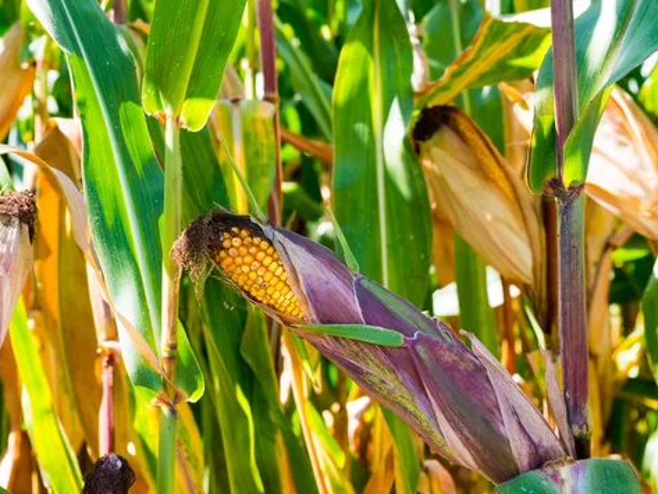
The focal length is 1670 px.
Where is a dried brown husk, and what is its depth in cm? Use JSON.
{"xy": [480, 194], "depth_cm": 134.6}
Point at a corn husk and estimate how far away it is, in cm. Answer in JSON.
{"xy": [392, 369], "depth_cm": 93.8}
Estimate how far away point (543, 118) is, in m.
0.972
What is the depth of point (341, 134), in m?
1.291
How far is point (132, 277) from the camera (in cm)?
102.1
